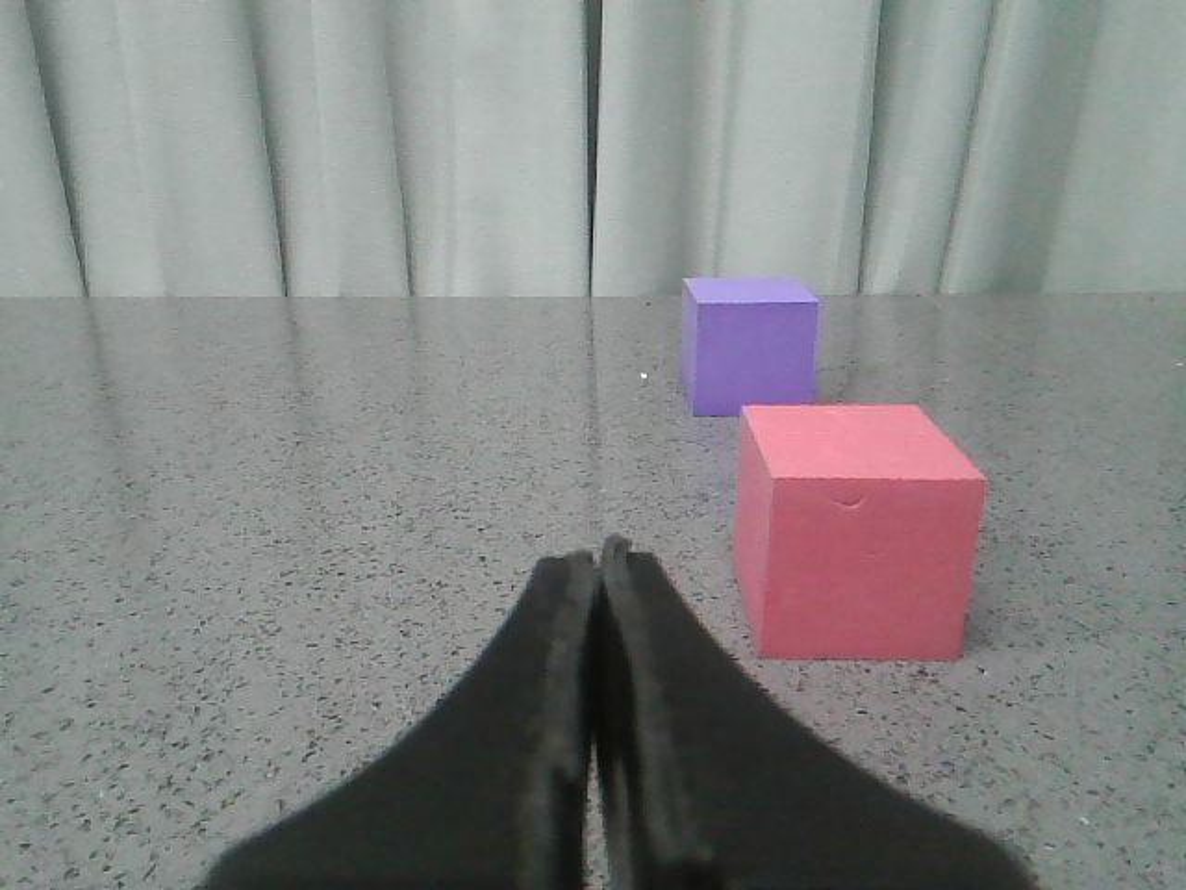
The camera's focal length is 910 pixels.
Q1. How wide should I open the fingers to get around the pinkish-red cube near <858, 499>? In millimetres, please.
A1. 75 millimetres.

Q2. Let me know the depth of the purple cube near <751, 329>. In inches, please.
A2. 17.7 inches.

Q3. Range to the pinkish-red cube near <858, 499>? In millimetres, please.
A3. 256 millimetres.

